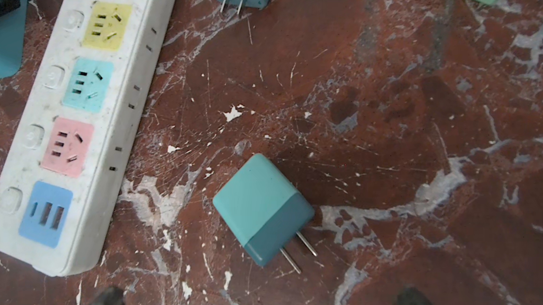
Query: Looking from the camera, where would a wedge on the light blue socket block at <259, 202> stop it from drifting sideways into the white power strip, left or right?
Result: left
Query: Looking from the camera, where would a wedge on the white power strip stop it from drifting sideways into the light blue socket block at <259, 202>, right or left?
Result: right
